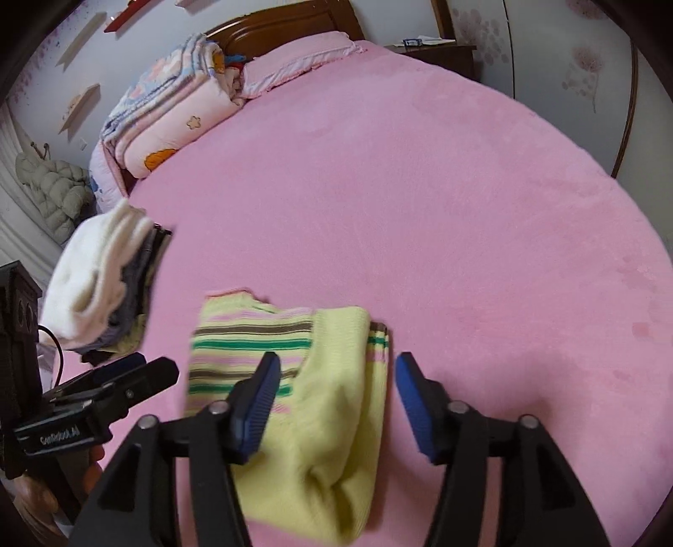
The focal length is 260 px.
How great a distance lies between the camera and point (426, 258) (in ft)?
0.723

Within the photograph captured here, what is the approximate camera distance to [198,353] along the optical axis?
0.640ft

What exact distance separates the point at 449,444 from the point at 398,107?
52.8 cm

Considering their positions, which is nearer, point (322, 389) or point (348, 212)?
point (322, 389)

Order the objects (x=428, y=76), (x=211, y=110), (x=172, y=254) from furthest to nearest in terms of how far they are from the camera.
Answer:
(x=211, y=110)
(x=428, y=76)
(x=172, y=254)

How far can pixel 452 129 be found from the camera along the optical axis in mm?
311

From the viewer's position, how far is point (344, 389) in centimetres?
15.6

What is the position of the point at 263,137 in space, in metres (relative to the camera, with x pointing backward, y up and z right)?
(-0.517, 0.360, -0.175)

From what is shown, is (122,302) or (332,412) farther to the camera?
(122,302)

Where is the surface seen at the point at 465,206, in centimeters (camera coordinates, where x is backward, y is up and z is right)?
(-23.5, 8.6, 13.2)

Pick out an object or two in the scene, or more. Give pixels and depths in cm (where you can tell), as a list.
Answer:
- folded quilt (177, 114): 69.9 cm
- nightstand (433, 51)

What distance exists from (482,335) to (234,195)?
1.387ft

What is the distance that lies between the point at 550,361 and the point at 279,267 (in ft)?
0.894

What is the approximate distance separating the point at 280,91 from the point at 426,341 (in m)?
1.057

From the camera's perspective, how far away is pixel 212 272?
0.315 m

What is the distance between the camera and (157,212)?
0.542 m

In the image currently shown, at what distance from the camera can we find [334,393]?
0.493 ft

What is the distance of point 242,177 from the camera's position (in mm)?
433
